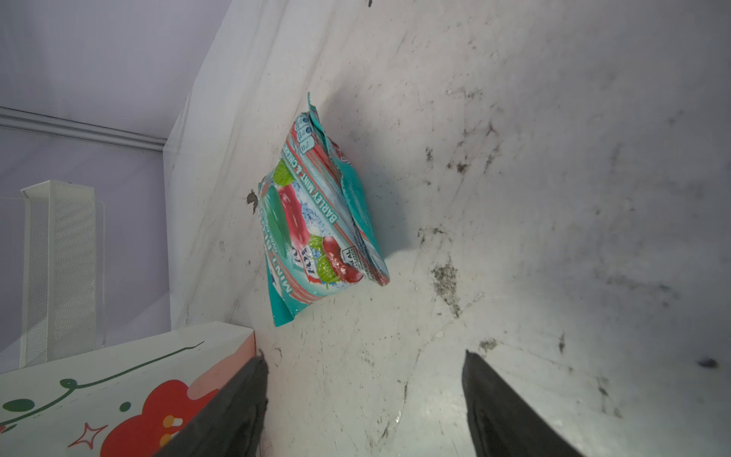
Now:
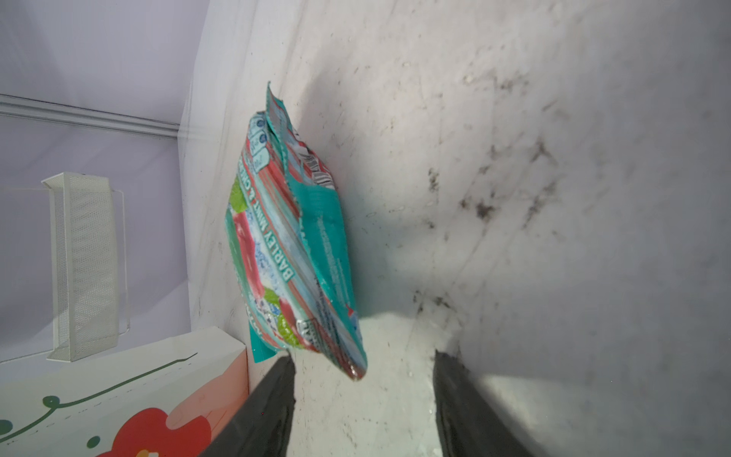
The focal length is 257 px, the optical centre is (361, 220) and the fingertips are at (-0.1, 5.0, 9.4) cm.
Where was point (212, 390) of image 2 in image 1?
[225, 367]
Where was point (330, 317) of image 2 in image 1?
[364, 245]
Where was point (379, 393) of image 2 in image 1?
[393, 312]
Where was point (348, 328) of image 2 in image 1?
[377, 250]
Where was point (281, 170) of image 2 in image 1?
[324, 150]
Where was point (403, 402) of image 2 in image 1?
[412, 310]
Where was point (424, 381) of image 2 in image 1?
[427, 289]
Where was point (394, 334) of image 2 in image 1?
[404, 264]
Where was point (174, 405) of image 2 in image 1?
[193, 378]
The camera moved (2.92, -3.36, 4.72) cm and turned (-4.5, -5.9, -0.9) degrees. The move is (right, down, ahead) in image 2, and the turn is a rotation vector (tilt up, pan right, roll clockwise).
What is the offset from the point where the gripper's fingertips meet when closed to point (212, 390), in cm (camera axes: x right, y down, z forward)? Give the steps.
Match in image 1: (225, 367)
Lens distortion: small
Corrected for the turn = (225, 367) rotated by (4.5, 5.9, 0.9) degrees = (260, 334)
Disparity in y = 334 - 390 = -56 px
Pixels from centre = 334 - 220 = 114 px
Depth = (focal length × move down - pixels from centre × move ahead) / disparity = (257 × (-3.36) - 114 × 4.72) / (-56) = (-863.52 - 538.08) / (-56) = -1401.6 / (-56) = 25.0 cm
Right of the camera ≈ -14.5 cm
Down from the camera ≈ 15.5 cm
From the fingertips = (right, down, depth) - fingertips = (-14.5, 15.5, 25.0) - (-0.1, 5.0, 9.4) = (-14.4, 10.5, 15.6) cm
Would closing now pinch that exact spot? no
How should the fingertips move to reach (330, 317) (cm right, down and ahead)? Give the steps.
Match in image 1: (364, 245)
Lens distortion: small
Corrected for the turn = (364, 245) rotated by (4.5, 5.9, 0.9) degrees = (390, 225)
Disparity in y = 225 - 317 = -92 px
Pixels from centre = 225 - 220 = 5 px
Depth = (focal length × move down - pixels from centre × move ahead) / disparity = (257 × (-3.36) - 5 × 4.72) / (-92) = (-863.52 - 23.6) / (-92) = -887.12 / (-92) = 9.6 cm
Right of the camera ≈ -1.2 cm
Down from the camera ≈ 3.4 cm
From the fingertips = (right, down, depth) - fingertips = (-1.2, 3.4, 9.6) - (-0.1, 5.0, 9.4) = (-1.1, -1.6, 0.2) cm
Would closing now pinch that exact spot? maybe
